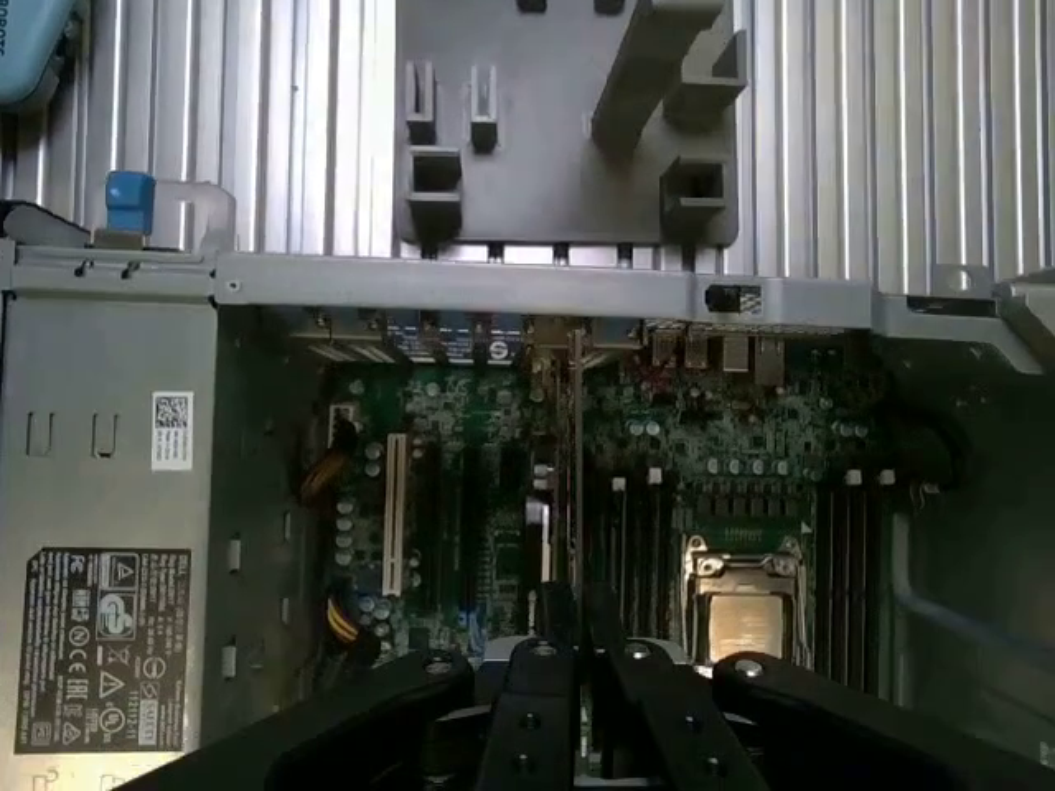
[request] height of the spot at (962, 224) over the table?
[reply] 0.0 cm
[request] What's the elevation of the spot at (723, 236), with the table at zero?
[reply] 0.0 cm
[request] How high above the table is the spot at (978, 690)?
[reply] 8.0 cm
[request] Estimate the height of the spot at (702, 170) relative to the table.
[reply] 3.6 cm
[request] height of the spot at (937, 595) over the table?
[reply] 5.0 cm
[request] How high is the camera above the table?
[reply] 38.1 cm
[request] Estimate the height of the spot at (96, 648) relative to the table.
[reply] 16.2 cm
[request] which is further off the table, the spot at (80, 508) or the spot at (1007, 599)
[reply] the spot at (80, 508)
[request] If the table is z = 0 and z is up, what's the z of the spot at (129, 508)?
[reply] 16.2 cm
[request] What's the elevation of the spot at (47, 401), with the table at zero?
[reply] 16.3 cm
